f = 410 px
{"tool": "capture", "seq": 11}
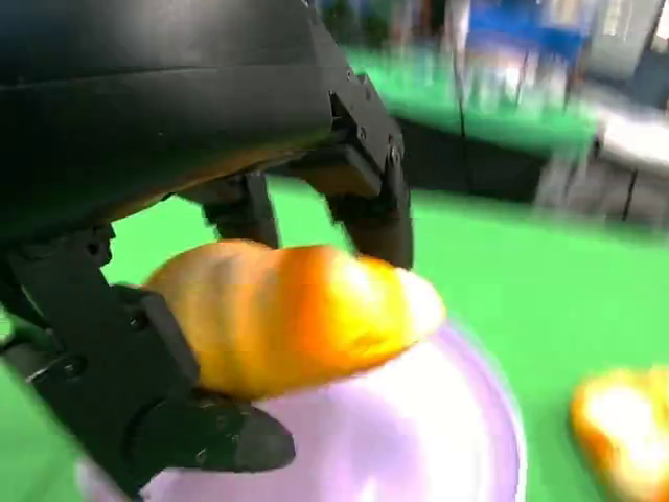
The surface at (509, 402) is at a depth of 212 mm.
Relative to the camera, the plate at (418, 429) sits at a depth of 203 mm.
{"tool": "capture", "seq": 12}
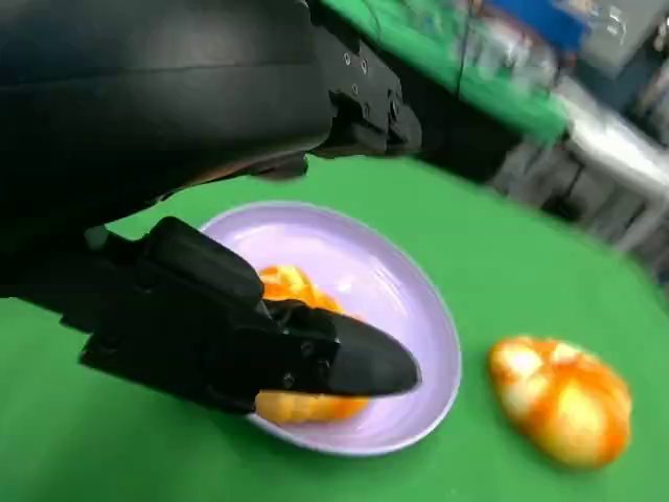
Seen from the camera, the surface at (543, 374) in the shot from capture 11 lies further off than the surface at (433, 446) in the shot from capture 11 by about 63 mm.
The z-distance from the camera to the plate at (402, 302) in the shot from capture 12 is 349 mm.
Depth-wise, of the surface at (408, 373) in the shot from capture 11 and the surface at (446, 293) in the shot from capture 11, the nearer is the surface at (408, 373) in the shot from capture 11.
